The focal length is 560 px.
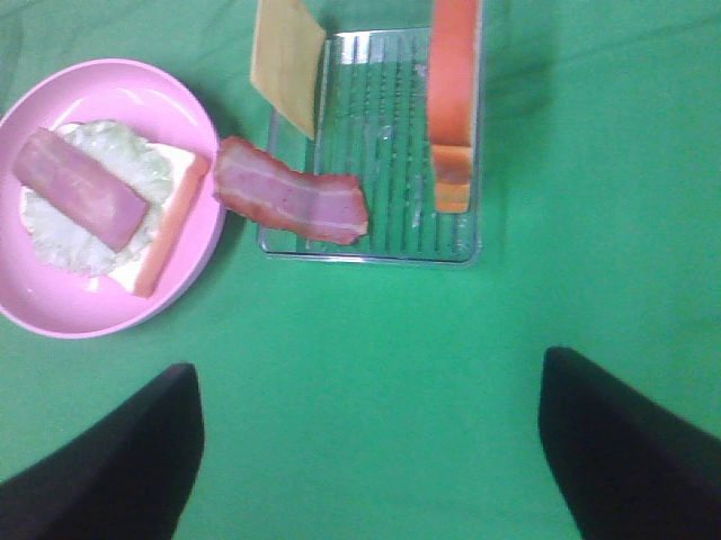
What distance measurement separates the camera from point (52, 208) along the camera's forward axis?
40.9cm

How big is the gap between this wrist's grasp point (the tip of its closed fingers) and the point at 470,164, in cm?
19.1

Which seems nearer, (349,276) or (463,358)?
(463,358)

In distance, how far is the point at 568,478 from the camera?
4.21 inches

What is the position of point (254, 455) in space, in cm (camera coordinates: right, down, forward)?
(-6.8, 13.1, 36.3)

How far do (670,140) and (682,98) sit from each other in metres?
0.028

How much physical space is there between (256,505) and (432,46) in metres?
0.289

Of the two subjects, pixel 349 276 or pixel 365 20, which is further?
pixel 365 20

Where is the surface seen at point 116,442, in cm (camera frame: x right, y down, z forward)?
(-3.7, 2.9, 8.5)

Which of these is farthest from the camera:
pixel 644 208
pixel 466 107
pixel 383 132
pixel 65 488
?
pixel 383 132

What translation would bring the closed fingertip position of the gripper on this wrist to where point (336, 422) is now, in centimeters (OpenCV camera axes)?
(-1.5, 7.7, 23.4)

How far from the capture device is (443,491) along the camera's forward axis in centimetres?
33.0

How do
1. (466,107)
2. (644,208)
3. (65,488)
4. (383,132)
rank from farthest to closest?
(383,132)
(644,208)
(466,107)
(65,488)

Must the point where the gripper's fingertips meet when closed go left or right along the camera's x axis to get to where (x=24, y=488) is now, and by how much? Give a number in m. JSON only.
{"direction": "left", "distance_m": 0.044}

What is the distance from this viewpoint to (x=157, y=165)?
0.398m

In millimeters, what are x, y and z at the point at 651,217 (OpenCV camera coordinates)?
(172, -19, 336)

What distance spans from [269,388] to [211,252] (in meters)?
0.100

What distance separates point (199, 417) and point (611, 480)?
0.080m

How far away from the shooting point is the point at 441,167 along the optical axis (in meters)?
0.295

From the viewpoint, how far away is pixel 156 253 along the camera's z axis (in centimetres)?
39.2

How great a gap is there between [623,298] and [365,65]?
232mm

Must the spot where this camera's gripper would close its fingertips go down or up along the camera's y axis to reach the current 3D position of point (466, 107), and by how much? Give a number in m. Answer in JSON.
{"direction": "up", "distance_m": 0.096}

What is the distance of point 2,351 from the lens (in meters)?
0.426

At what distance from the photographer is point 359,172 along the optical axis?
1.271 feet

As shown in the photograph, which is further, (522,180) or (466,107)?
(522,180)

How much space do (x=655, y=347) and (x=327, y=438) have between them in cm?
20.0

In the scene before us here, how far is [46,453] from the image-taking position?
40.0cm
